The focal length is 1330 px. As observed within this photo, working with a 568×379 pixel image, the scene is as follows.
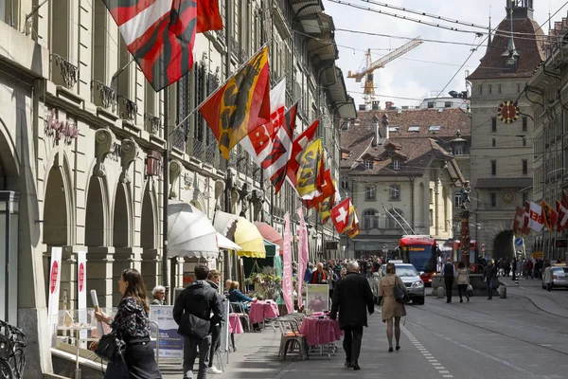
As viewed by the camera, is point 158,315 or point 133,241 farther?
point 133,241

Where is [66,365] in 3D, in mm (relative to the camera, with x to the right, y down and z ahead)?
(-2805, 2267, 17156)

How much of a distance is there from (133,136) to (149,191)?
2.64 m

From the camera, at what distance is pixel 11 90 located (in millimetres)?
16953

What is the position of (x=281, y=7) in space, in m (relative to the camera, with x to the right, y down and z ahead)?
(-0.11, -8.63, 62.94)

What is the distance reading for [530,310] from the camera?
45.6 m

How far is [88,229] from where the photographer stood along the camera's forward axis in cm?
2405

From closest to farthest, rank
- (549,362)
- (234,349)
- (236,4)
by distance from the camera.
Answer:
(549,362)
(234,349)
(236,4)

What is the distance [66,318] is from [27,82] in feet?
10.5

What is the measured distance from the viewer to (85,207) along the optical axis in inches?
891

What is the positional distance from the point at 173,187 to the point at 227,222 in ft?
15.8

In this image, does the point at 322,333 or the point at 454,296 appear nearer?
the point at 322,333

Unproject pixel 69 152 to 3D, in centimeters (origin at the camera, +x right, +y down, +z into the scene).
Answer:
(-339, -59, 2103)

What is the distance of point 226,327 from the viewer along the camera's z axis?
2097cm

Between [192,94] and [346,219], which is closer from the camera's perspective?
[192,94]

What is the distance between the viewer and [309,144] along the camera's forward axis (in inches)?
1533

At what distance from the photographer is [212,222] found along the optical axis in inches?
1458

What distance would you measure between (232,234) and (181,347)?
16.9 metres

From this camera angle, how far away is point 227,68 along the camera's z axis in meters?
35.7

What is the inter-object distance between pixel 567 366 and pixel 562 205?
1913 inches

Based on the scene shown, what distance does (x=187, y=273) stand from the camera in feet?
116

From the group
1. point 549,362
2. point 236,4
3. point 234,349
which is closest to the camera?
point 549,362

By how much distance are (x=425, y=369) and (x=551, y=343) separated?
7.21 metres
